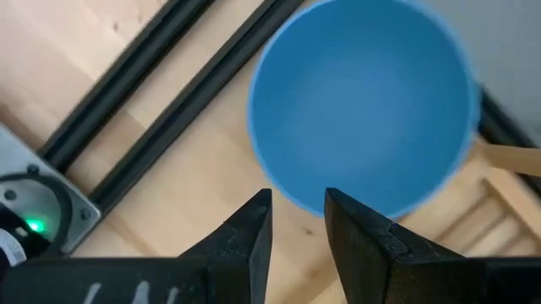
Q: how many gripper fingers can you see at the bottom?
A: there are two gripper fingers.
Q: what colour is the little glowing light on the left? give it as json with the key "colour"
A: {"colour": "green"}
Q: Determine if the bright blue bowl at (x=363, y=100) is positioned left of the end effector.
A: no
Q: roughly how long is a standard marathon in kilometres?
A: about 42 km
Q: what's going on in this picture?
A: a black gripper is over a light wooden surface with a round blue object, some dark bars and a grey device beside it.
